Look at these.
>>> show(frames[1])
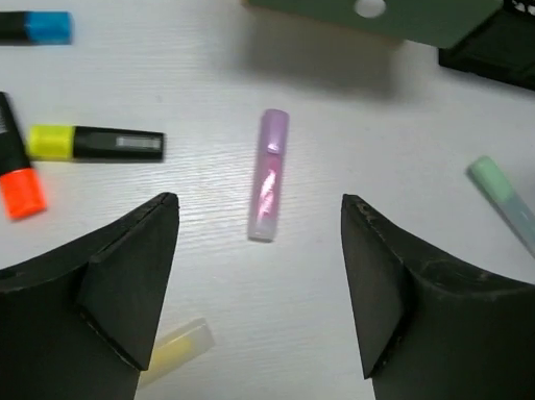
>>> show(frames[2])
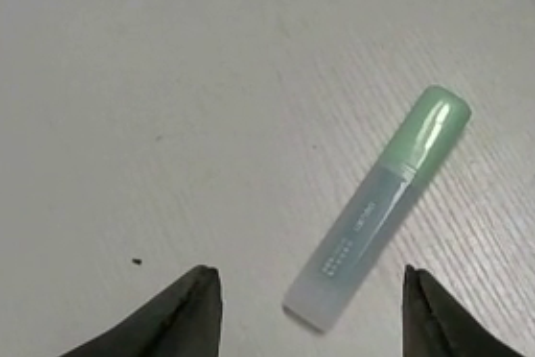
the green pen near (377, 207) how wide roughly 0.023 m
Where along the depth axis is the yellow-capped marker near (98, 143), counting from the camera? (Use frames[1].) It's 0.331 m away.
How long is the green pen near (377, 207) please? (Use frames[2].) That's around 0.119 m.
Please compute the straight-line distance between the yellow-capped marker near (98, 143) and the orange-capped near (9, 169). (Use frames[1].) It comes to 0.067 m.
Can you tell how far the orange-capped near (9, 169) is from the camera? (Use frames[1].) Its depth is about 0.311 m.
